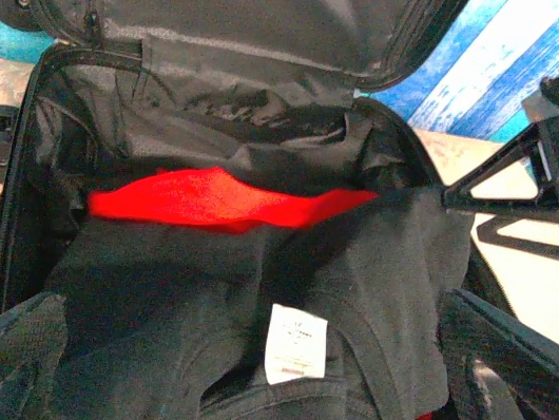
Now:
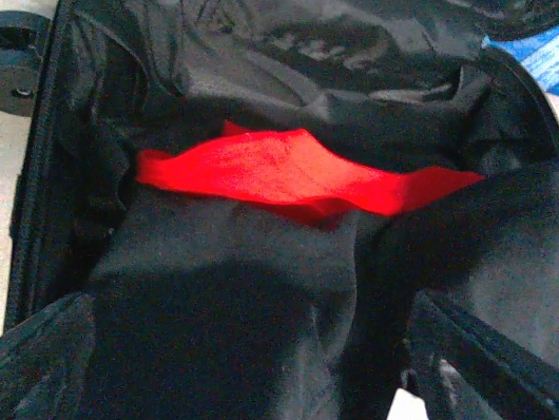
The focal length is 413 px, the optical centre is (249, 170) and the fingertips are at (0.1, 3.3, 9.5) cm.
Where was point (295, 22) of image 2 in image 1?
[204, 93]
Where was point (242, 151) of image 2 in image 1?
[168, 185]
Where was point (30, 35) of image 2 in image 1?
[6, 121]
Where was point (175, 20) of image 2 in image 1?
[114, 100]
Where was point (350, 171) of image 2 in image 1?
[261, 197]
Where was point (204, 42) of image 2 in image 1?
[139, 115]
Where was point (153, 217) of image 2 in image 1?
[100, 235]
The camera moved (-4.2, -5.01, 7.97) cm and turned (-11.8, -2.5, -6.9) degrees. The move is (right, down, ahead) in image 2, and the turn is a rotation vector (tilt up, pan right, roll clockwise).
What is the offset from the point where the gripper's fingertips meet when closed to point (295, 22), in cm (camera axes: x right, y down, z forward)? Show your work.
Match in image 1: (204, 93)
Lens distortion: small
With the camera's turn undone = (204, 93) rotated by (11.8, 2.5, 6.9) degrees = (235, -3)
Shift in x = 235 - 295 = -60 px
Pixels from centre = 235 - 249 = -14 px
Depth = (focal length * move right - pixels from centre * move ahead) / shift = (413 * (-4.2) - (-14) * 7.97) / (-60) = (-1734.6 - (-111.58)) / (-60) = -1623.02 / (-60) = 27.1 cm
Right of the camera = (x - centre x) * depth / focal length = (295 - 249) * 27.1 / 413 = 3.0 cm
Down from the camera = (y - centre y) * depth / focal length = (22 - 170) * 27.1 / 413 = -9.7 cm
Offset = (right, down, depth) - fingertips = (3.0, -9.7, 27.1) - (0.1, 3.3, 9.5) = (2.9, -13.0, 17.6) cm
If I closed now, would that point be between the fingertips? no
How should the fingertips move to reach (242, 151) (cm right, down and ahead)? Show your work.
Match in image 1: (168, 185)
Lens distortion: small
With the camera's turn undone = (168, 185) rotated by (11.8, 2.5, 6.9) degrees = (189, 91)
Shift in y = 91 - 151 = -60 px
Pixels from centre = 91 - 170 = -79 px
Depth = (focal length * move down - pixels from centre * move ahead) / shift = (413 * (-5.01) - (-79) * 7.97) / (-60) = (-2069.13 - (-629.63)) / (-60) = -1439.5 / (-60) = 24.0 cm
Right of the camera = (x - centre x) * depth / focal length = (242 - 249) * 24.0 / 413 = -0.4 cm
Down from the camera = (y - centre y) * depth / focal length = (151 - 170) * 24.0 / 413 = -1.1 cm
Offset = (right, down, depth) - fingertips = (-0.4, -1.1, 24.0) - (0.1, 3.3, 9.5) = (-0.5, -4.4, 14.5) cm
If I closed now, would that point be between the fingertips? no
